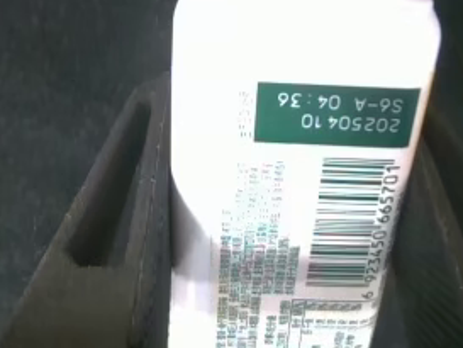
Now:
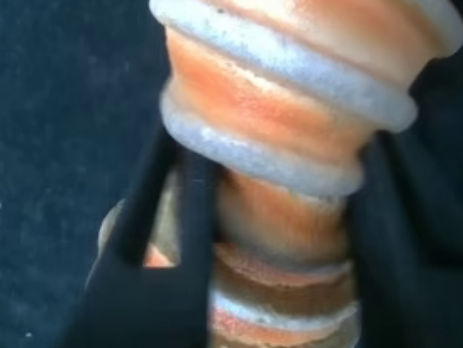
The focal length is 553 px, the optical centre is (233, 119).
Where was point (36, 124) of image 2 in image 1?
out of view
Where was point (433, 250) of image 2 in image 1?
on the gripper
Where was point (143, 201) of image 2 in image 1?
on the gripper
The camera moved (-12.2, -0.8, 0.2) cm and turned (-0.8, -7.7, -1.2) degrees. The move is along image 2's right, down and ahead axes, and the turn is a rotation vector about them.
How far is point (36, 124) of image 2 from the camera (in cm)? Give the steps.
Same point in image 1: out of view, so can't triangulate
Estimated depth ≈ 13.3 cm
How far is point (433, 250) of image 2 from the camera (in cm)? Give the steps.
Same point in image 1: it moves with the camera, so can't triangulate
Estimated depth ≈ 8.1 cm
